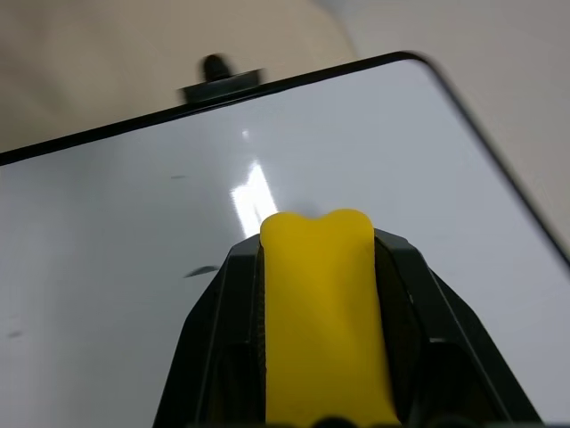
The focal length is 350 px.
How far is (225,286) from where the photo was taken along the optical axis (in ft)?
0.238

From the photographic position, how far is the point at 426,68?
14.1 cm

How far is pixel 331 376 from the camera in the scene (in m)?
0.071

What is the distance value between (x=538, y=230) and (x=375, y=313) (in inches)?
3.02

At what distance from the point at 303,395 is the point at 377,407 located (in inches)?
0.61

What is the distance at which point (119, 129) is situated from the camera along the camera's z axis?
124 mm

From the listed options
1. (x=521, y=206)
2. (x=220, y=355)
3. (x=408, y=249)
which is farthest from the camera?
(x=521, y=206)

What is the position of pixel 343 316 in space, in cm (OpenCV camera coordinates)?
(1.4, 2.3, 7.7)

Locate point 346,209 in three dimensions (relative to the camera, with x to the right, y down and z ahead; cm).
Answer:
(1.8, -0.1, 9.7)

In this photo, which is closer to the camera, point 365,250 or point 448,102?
point 365,250

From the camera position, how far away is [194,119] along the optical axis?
0.127m

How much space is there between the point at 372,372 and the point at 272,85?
0.340 feet

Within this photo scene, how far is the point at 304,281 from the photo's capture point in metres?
0.083

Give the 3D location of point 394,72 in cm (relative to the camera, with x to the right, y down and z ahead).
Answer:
(4.6, -5.6, 13.9)

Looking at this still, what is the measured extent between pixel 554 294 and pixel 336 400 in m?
0.086

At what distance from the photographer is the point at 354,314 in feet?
0.256

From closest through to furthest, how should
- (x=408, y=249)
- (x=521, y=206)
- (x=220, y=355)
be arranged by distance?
(x=220, y=355), (x=408, y=249), (x=521, y=206)

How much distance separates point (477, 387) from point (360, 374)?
2.2 centimetres

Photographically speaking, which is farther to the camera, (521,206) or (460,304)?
(521,206)

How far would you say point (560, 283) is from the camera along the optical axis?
11.1 centimetres

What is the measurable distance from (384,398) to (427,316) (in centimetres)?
2.1

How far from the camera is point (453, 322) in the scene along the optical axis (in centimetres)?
6.3
